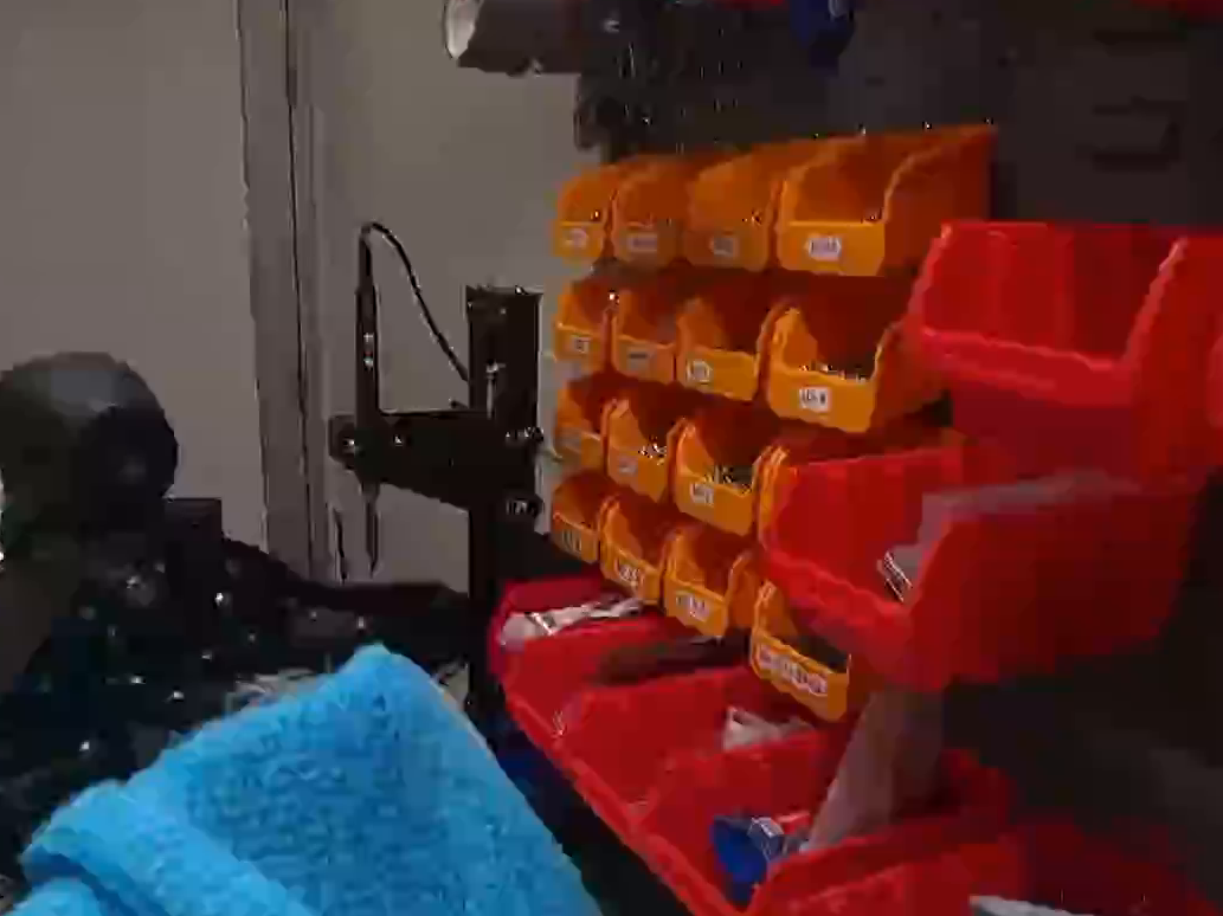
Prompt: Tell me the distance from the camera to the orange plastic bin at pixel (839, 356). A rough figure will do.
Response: about 62 cm

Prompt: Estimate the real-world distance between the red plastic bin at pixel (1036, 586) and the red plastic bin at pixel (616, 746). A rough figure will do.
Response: about 28 cm

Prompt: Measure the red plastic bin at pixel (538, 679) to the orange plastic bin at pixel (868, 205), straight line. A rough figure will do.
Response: about 35 cm

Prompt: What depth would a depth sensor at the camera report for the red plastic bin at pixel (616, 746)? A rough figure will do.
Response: about 66 cm

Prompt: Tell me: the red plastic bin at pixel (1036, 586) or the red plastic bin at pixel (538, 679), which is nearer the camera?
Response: the red plastic bin at pixel (1036, 586)

